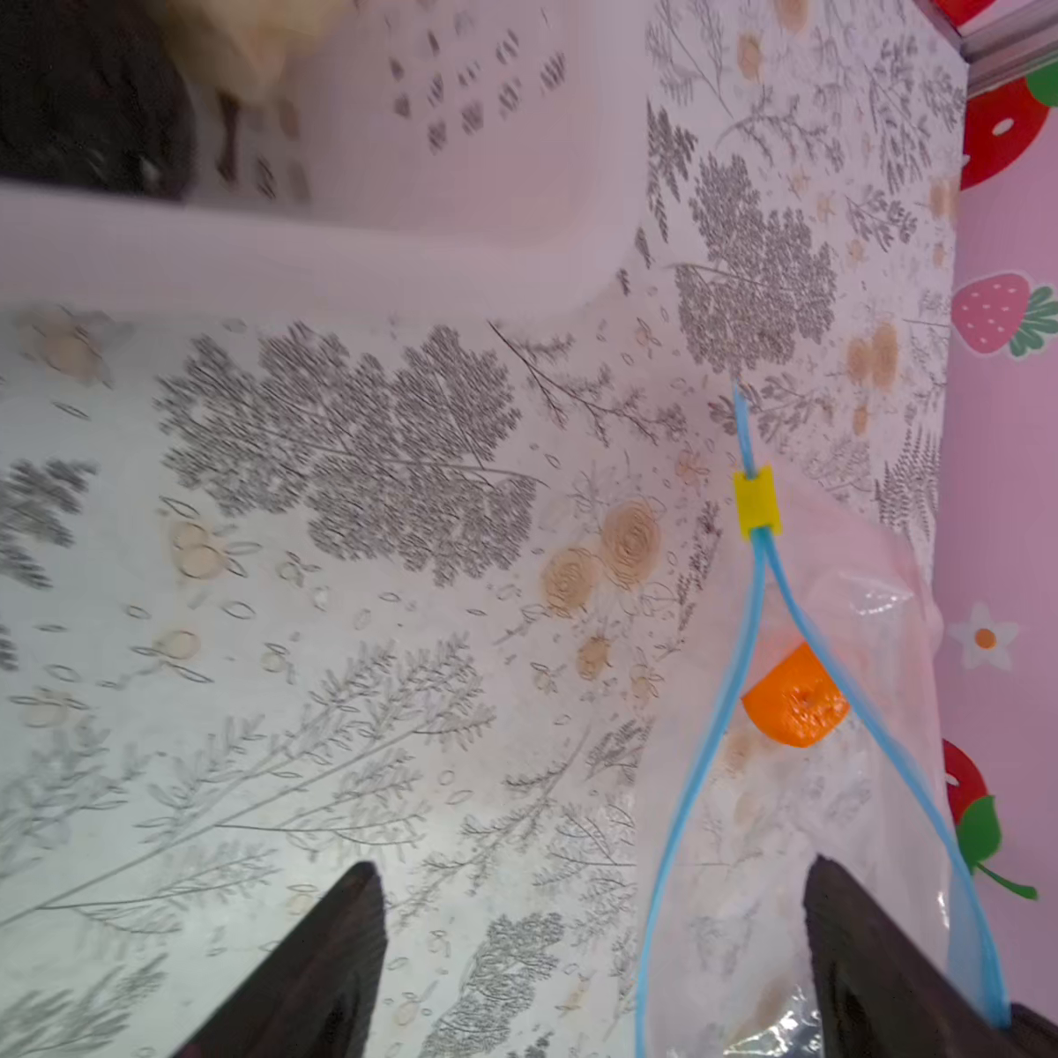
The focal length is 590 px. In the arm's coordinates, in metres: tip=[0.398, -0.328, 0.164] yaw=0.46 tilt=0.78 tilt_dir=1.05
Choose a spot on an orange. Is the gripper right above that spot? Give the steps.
Orange: pixel (803, 718)
Where the gripper would land: (325, 689)
Error right in the picture ~ 0.262 m
Error up in the picture ~ -0.057 m
Picture right, in the arm's axes = (cos(yaw), sin(yaw)) = (cos(0.46), sin(0.46)) = (0.896, 0.444)
Picture up, in the arm's axes = (-sin(yaw), cos(yaw)) = (-0.444, 0.896)
Move = error right * picture right + error up * picture up = 0.262 * (0.896, 0.444) + (-0.057) * (-0.444, 0.896) = (0.260, 0.065) m
Goal = tip + move = (0.398, -0.328) + (0.260, 0.065) = (0.658, -0.263) m
Length of the move = sqrt(0.260**2 + 0.065**2) = 0.268 m
Lined up (within 0.02 m)? 0.268 >= 0.02, so no
